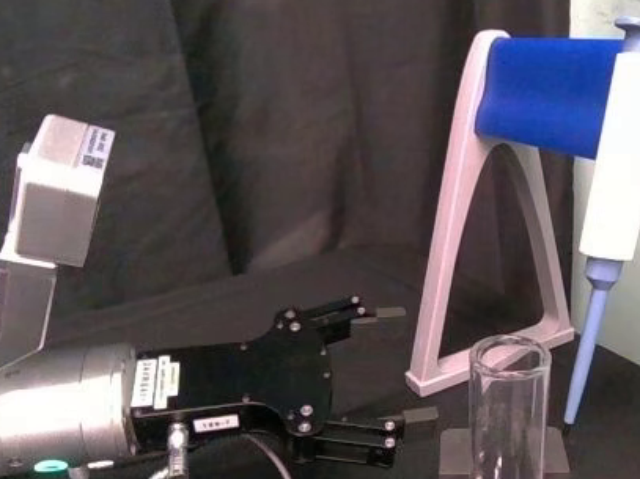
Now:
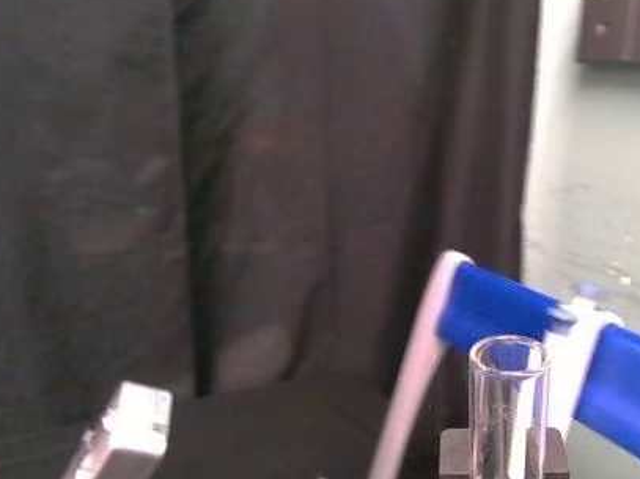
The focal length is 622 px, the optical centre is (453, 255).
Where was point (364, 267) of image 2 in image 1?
[395, 121]
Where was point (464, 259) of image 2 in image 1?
[501, 35]
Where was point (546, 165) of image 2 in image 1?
out of view
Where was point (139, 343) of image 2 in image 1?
[160, 217]
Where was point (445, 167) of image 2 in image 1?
out of view
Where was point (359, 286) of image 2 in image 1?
[393, 144]
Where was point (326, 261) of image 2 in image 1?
[352, 116]
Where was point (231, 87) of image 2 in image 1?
out of view
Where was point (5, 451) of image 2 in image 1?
hidden
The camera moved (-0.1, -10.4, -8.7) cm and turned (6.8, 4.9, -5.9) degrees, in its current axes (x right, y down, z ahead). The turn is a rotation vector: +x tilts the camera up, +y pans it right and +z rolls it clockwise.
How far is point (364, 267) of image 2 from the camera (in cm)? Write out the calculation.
Same point in image 1: (395, 121)
Lens distortion: small
With the camera's turn undone = (395, 121) rotated by (-6.8, -4.9, 5.9) degrees = (353, 188)
Disparity in y = 188 - 267 = -79 px
Pixels from centre = 188 - 255 = -67 px
Depth = (focal length * move down - pixels from centre * move ahead) / disparity = (622 * (-10.4) - (-67) * (-8.7)) / (-79) = (-6468.8 - 582.9) / (-79) = -7051.7 / (-79) = 89.3 cm
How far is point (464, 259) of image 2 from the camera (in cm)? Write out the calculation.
Same point in image 1: (501, 35)
Lens distortion: small
With the camera's turn undone = (501, 35) rotated by (-6.8, -4.9, 5.9) degrees = (465, 119)
Disparity in y = 119 - 259 = -140 px
Pixels from centre = 119 - 255 = -136 px
Depth = (focal length * move down - pixels from centre * move ahead) / disparity = (622 * (-10.4) - (-136) * (-8.7)) / (-140) = (-6468.8 - 1183.2) / (-140) = -7652 / (-140) = 54.7 cm
